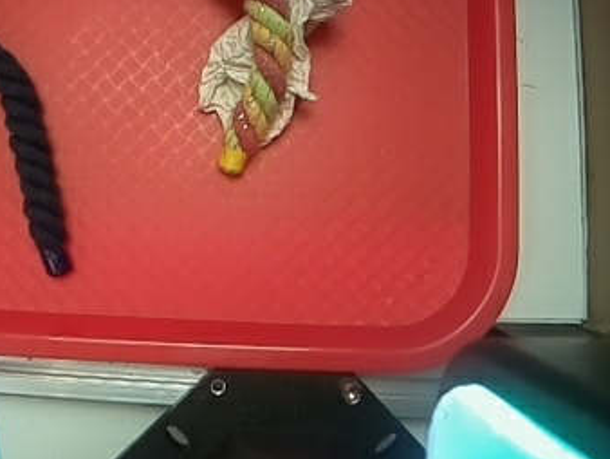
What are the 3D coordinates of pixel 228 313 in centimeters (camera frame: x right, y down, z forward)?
(-3.7, 4.1, 29.2)

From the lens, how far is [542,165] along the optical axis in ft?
1.071

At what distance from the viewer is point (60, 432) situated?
290mm

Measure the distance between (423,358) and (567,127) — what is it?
0.471 feet

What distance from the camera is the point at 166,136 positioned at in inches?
11.36

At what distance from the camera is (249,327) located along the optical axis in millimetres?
291

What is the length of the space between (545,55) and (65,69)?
0.250 meters

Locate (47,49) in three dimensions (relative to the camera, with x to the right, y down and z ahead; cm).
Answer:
(-12.8, -9.1, 27.9)

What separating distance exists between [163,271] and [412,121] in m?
0.145

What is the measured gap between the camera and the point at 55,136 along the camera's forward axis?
0.916ft

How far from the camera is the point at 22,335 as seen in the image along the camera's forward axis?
26.5 centimetres

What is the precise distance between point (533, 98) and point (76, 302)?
0.840 feet

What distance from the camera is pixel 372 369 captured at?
0.289 metres

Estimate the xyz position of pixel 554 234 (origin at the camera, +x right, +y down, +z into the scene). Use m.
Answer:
(0.128, 0.002, 0.327)

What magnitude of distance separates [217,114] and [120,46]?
6.1cm

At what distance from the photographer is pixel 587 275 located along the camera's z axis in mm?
332

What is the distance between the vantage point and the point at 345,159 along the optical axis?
304 mm

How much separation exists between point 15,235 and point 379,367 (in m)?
0.186
